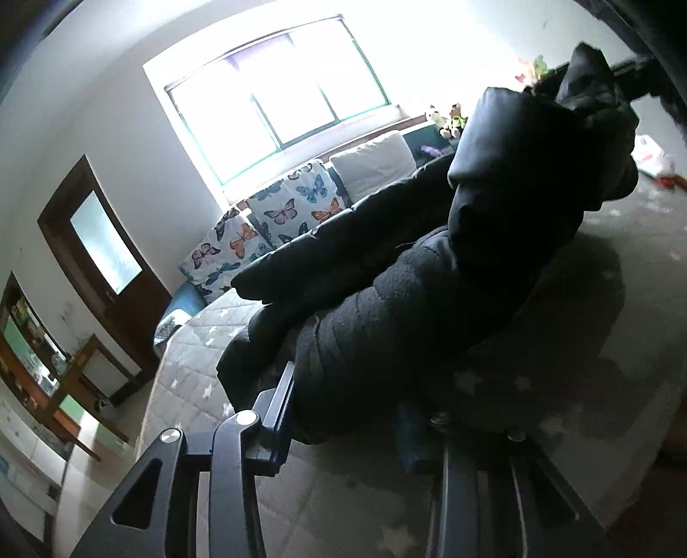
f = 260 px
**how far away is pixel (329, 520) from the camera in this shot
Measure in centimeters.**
about 14.8 cm

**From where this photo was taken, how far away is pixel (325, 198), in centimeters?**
about 231.8 cm

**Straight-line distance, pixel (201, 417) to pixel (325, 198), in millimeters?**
about 2280 mm

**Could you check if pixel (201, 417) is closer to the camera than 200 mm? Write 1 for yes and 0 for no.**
0

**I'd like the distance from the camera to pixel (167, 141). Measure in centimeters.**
about 183.8 cm

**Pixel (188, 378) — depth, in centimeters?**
about 41.4 cm

